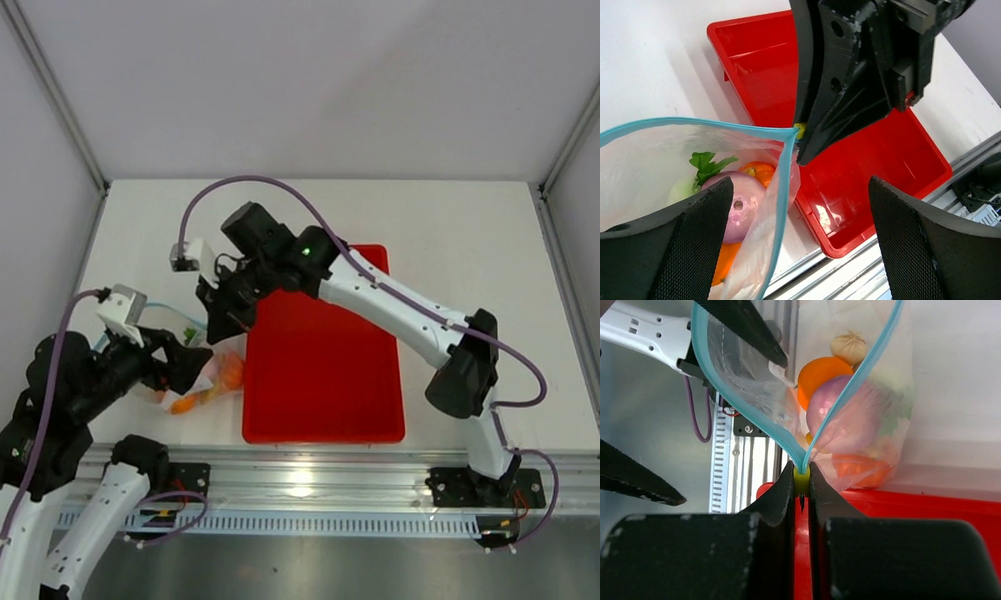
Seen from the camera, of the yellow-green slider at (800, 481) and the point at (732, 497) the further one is the point at (732, 497).
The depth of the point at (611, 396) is 54.7 cm.
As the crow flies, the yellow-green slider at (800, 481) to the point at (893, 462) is 24.8 cm.
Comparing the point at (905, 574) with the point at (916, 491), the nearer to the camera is the point at (905, 574).
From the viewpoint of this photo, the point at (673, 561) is 3.7 cm away.
